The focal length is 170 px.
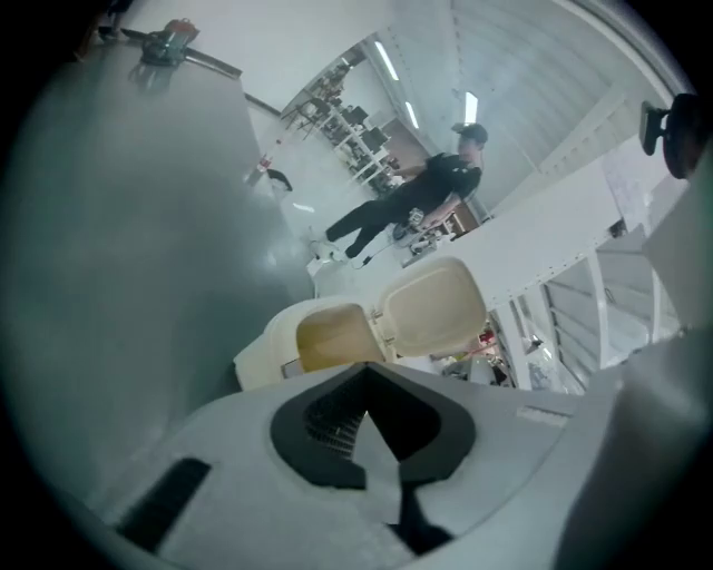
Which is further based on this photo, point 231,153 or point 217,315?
point 231,153

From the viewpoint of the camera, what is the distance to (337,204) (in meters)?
2.666

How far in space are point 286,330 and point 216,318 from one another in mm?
410

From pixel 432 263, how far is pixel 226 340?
61.0 cm

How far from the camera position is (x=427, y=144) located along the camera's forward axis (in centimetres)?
443.0

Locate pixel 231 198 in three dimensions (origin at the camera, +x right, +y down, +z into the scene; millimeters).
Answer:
(-601, -400, 628)

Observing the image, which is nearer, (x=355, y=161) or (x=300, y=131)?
(x=300, y=131)

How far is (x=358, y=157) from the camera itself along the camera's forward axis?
3911 millimetres

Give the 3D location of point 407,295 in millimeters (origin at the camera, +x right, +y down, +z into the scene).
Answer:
(111, 27, 382)

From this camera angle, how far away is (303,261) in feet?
2.827

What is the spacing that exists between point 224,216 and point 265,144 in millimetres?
2137

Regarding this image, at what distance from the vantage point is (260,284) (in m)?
0.603

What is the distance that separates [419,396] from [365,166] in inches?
187.49

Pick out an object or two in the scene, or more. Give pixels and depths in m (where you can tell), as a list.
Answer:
- raised lid [437,311]: 0.350 m
- trash bin [259,355]

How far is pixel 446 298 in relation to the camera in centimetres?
33.7

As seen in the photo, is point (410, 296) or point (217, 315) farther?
point (217, 315)

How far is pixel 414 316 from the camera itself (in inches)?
14.85

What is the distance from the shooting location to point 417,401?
0.219 ft
